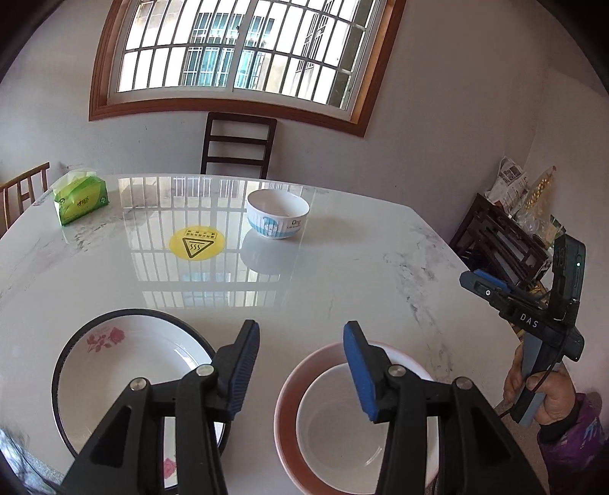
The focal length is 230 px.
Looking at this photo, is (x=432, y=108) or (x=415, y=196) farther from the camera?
(x=415, y=196)

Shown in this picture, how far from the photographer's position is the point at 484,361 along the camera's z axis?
29.8 centimetres

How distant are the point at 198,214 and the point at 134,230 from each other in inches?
5.35

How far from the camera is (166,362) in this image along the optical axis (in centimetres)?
18.7

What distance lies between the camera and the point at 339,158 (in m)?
1.230

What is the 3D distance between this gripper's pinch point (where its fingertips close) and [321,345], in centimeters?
16.0

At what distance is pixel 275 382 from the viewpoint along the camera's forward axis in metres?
0.223

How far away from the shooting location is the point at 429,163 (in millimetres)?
1379

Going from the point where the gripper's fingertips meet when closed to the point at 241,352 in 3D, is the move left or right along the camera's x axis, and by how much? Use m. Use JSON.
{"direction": "left", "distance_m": 0.024}

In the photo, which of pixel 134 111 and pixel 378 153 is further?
pixel 378 153

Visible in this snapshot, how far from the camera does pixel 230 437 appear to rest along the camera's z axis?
0.165 m

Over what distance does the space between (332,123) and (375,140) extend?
0.978 feet

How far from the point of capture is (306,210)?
41.0 centimetres

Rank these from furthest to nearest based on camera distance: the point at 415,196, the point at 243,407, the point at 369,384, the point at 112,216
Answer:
the point at 415,196, the point at 112,216, the point at 243,407, the point at 369,384

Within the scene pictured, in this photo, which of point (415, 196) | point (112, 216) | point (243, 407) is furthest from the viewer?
point (415, 196)

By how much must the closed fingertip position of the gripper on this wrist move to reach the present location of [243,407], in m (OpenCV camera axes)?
(-0.055, 0.107, 0.062)

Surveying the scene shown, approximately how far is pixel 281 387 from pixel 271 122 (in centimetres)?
112.7

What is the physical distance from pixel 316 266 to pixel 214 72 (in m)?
1.248

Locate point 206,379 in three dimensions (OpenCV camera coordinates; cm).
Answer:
(-3.3, 4.1, 7.0)

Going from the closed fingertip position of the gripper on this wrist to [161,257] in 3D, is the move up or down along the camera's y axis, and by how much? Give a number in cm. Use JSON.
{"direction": "up", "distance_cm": 4.4}

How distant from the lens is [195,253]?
343mm

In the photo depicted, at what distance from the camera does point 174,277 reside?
11.64 inches

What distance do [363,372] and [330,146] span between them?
1.293 m

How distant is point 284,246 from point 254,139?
2.834 ft

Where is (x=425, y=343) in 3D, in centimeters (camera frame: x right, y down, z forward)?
(19.4, 12.4, 31.0)

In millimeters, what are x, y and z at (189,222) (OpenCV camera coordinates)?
(-209, -78, 403)

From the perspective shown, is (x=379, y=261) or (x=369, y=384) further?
(x=379, y=261)
